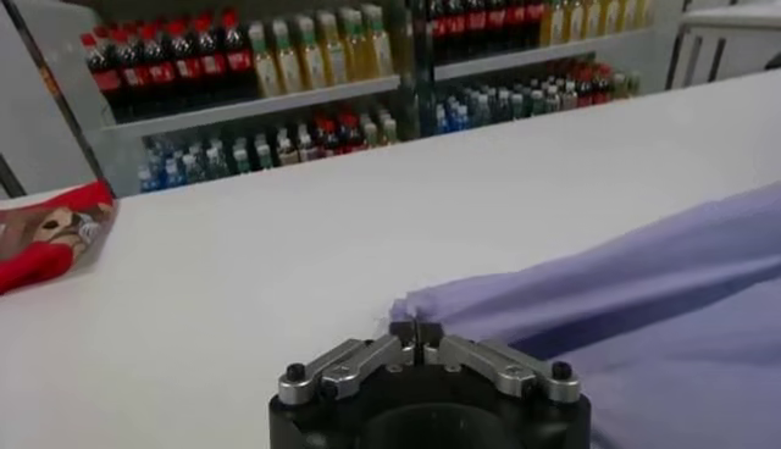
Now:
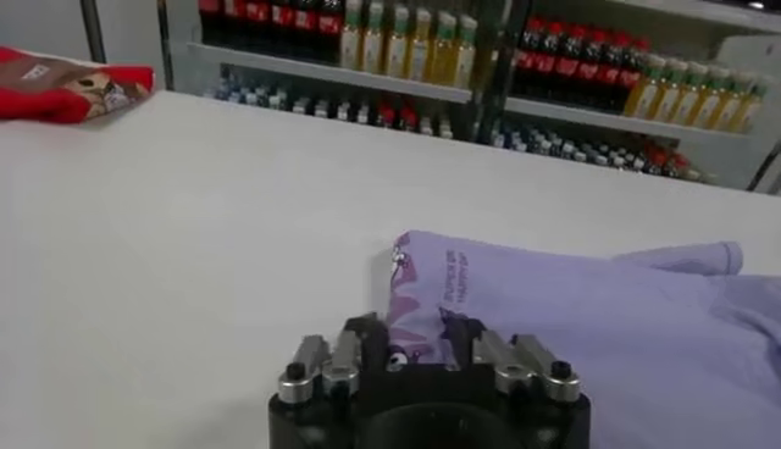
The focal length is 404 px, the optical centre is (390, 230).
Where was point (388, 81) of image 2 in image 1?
[316, 93]
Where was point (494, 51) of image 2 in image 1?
[407, 29]
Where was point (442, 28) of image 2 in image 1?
[349, 25]
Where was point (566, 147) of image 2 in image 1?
[501, 94]
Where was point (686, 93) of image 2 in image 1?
[590, 6]
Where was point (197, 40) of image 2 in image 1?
[110, 123]
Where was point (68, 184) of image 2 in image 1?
[102, 342]
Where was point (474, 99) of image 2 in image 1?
[403, 81]
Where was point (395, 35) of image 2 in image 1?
[308, 48]
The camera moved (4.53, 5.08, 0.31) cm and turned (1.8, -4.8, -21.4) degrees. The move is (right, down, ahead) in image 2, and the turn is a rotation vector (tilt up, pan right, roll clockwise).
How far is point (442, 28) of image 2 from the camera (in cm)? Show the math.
Match in image 1: (349, 25)
Lens distortion: small
Without the rotation = (349, 25) rotated by (-1.8, 4.8, 21.4) degrees = (457, 45)
Shift in y = 45 − 28 = 17 px
Pixels from centre = 45 − 230 = -185 px
Depth = (focal length × move down − pixels from centre × move ahead) ÷ shift = (404 × 5.08 − (-185) × 0.31) ÷ 17 = (2052.32 − (-57.35)) ÷ 17 = 2109.67 ÷ 17 = 124.1 cm
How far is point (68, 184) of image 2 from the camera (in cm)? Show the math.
Match in image 1: (102, 342)
Lens distortion: small
Without the rotation = (102, 342) rotated by (-1.8, 4.8, 21.4) degrees = (127, 247)
Shift in y = 247 − 184 = 63 px
Pixels from centre = 247 − 230 = 17 px
Depth = (focal length × move down − pixels from centre × move ahead) ÷ shift = (404 × 5.08 − 17 × 0.31) ÷ 63 = (2052.32 − 5.27) ÷ 63 = 2047.05 ÷ 63 = 32.5 cm
